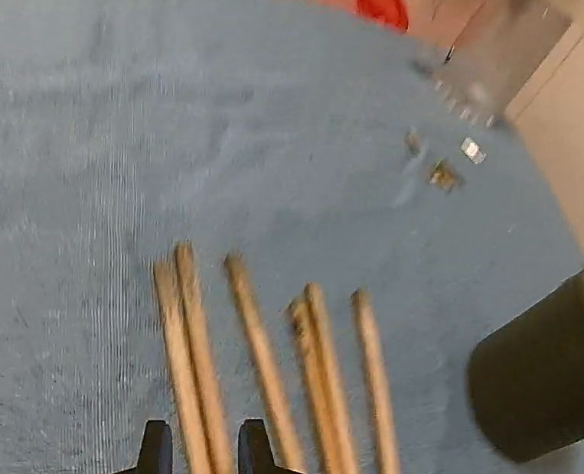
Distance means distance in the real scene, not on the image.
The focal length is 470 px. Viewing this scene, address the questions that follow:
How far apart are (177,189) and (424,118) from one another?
243 mm

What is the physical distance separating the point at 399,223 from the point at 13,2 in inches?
12.32

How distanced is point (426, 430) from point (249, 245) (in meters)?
0.121

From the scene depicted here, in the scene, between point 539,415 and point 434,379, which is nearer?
point 539,415

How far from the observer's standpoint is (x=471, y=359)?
0.239m

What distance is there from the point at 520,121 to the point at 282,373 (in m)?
0.570

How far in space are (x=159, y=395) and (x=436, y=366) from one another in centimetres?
14.0

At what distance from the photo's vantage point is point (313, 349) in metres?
0.198

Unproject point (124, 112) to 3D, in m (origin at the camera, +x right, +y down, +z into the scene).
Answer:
(-0.088, -0.071, 0.241)

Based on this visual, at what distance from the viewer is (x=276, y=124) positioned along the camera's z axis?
11.25 inches

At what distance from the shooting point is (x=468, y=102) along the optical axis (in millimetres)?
425

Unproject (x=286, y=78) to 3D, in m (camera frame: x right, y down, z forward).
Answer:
(0.000, -0.114, 0.325)

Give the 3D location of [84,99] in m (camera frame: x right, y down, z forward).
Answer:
(-0.111, -0.081, 0.237)

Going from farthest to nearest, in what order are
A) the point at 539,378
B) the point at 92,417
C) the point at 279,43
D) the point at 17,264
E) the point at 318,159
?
1. the point at 279,43
2. the point at 318,159
3. the point at 539,378
4. the point at 17,264
5. the point at 92,417

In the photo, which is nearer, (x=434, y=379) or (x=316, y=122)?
(x=434, y=379)

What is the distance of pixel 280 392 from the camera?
0.178 m

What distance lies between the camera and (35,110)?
0.715ft

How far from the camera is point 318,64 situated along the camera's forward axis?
1.173 ft

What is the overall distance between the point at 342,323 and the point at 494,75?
1.041ft

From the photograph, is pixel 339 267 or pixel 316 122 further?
pixel 316 122

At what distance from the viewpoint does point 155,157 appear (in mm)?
230

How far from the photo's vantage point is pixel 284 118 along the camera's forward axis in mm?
292

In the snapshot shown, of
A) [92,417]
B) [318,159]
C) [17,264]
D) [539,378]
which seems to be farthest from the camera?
[318,159]
